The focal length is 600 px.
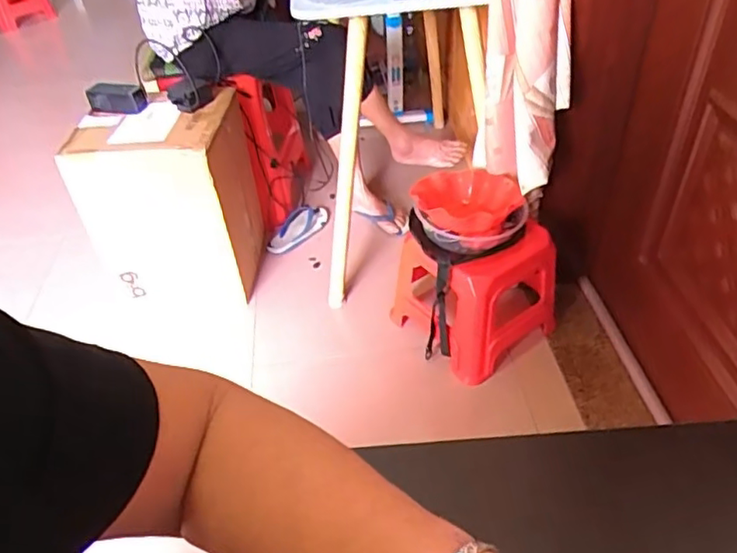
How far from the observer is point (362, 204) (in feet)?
6.145

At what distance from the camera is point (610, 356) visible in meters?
1.439

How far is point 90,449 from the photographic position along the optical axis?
326 mm

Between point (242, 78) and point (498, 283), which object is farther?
point (242, 78)

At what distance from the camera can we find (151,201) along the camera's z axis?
142.6 centimetres

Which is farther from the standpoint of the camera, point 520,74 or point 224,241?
point 224,241

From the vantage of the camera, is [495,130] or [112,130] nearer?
[495,130]

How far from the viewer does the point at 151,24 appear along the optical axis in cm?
162.0

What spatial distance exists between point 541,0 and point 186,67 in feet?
2.897

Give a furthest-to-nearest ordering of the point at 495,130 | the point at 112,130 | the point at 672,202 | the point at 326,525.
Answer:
the point at 112,130 → the point at 495,130 → the point at 672,202 → the point at 326,525

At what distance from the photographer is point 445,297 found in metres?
1.322

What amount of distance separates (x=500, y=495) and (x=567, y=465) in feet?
0.155

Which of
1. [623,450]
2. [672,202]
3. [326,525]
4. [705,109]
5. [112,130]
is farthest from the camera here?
[112,130]

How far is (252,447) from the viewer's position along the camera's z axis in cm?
32.2

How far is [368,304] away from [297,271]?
0.272m

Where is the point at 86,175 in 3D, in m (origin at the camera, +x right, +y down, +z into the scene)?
(-0.650, -0.232, 1.395)

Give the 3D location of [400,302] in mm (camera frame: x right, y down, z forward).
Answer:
(81, 66, 1526)

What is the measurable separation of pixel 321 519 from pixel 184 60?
144.7cm

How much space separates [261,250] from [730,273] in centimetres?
121.3

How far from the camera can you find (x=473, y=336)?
1.335 meters

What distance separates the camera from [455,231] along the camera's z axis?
4.172 feet

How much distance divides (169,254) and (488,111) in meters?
0.842

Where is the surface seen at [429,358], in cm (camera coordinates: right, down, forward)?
(14.5, 19.3, 142.4)
